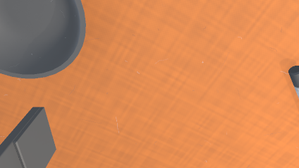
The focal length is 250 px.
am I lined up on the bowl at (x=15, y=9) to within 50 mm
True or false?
False
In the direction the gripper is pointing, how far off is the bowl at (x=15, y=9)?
8.3 cm along the approach axis.
